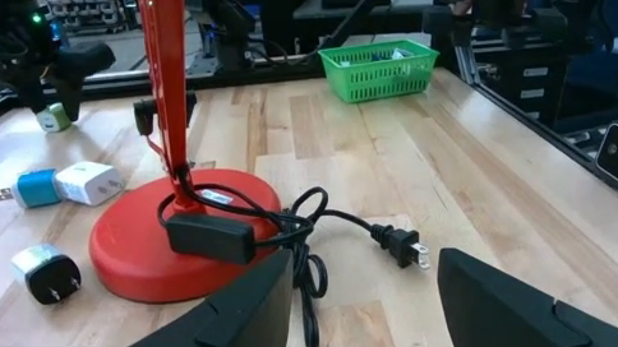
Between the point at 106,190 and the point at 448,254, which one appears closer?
the point at 448,254

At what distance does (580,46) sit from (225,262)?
0.75 meters

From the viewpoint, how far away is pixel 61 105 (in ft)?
1.89

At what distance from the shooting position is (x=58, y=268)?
281 millimetres

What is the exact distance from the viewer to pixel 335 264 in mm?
293

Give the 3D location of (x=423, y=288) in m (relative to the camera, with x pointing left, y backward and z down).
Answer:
(-0.075, -0.264, 0.076)

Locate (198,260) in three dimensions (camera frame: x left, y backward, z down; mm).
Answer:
(72, -274, 58)

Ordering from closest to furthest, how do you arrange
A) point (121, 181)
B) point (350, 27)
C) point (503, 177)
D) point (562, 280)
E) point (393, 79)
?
point (562, 280), point (503, 177), point (121, 181), point (393, 79), point (350, 27)

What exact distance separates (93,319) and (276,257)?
22.6cm

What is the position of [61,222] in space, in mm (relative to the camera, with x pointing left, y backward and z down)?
(217, -374, 44)

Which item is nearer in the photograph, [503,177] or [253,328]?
[253,328]

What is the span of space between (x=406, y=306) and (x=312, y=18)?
0.80 m

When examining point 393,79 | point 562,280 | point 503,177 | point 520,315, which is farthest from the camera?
point 393,79

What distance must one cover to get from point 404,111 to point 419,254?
0.30 m

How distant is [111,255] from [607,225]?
1.194 feet

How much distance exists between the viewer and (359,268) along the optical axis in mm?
287

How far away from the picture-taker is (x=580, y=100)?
84.1 centimetres

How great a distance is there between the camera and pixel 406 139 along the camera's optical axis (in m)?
0.47

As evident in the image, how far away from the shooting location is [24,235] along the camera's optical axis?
36.2 cm

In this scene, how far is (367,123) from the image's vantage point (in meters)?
0.52

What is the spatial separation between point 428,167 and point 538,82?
466 millimetres

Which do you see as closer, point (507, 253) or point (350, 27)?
point (507, 253)

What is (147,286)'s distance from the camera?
269 millimetres
